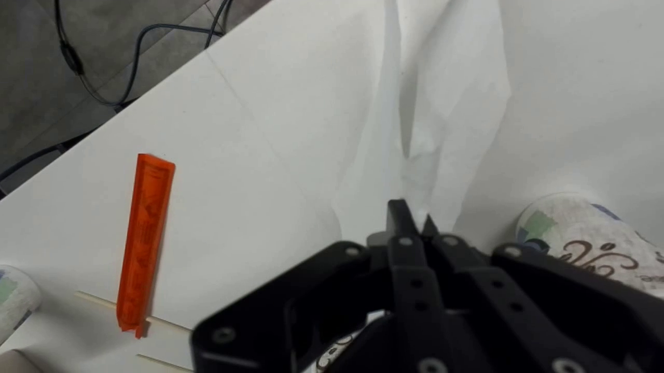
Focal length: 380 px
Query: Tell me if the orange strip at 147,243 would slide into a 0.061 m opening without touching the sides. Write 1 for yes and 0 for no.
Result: 1
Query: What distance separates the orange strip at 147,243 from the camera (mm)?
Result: 339 mm
